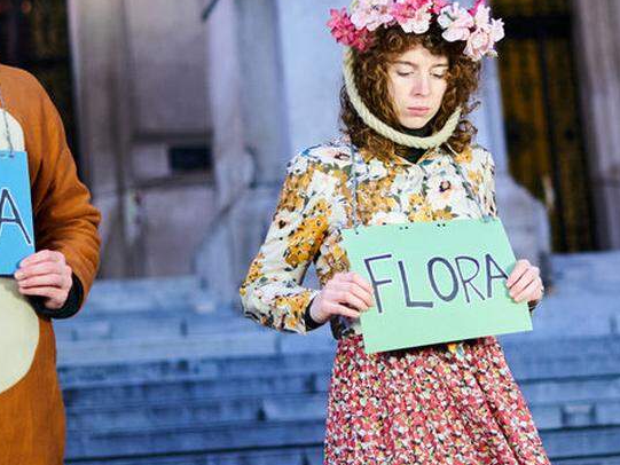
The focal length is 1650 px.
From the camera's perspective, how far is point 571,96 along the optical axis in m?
15.2

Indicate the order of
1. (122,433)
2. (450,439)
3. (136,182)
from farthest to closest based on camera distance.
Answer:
(136,182) > (122,433) > (450,439)

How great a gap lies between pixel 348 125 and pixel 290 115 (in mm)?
5249

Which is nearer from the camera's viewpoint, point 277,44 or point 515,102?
point 277,44

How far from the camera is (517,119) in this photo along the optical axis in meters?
15.1

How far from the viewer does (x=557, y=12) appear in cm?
1534

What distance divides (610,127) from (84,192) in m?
11.1

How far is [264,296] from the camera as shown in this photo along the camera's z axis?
4059 mm

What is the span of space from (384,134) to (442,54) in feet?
0.86

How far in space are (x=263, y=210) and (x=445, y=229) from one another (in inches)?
221

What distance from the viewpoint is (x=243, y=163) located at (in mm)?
10088

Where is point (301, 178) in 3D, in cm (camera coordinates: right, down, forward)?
(-2, -14, 418)

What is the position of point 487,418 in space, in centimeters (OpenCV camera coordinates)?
(43, 45, 396)

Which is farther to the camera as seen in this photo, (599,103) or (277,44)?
(599,103)

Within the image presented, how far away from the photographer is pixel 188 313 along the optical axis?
32.7 ft

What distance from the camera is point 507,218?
383 inches

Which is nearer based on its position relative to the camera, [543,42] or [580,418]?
[580,418]

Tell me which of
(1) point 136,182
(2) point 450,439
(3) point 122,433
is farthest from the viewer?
(1) point 136,182

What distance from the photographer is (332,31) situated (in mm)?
4342

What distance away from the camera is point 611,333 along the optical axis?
323 inches

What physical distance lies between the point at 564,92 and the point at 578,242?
4.68 ft

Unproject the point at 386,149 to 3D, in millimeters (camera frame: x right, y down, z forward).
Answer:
(196, -212, 4198)

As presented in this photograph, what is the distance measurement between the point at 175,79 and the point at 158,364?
6801 mm
